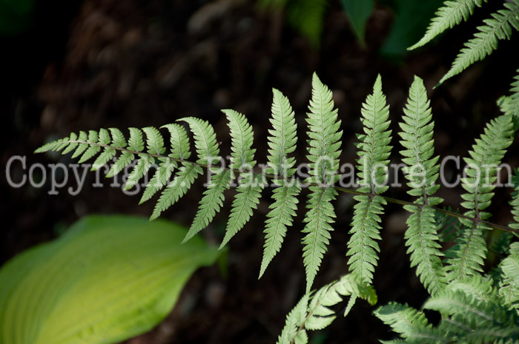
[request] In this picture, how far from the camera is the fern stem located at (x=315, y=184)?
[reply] 407 millimetres.
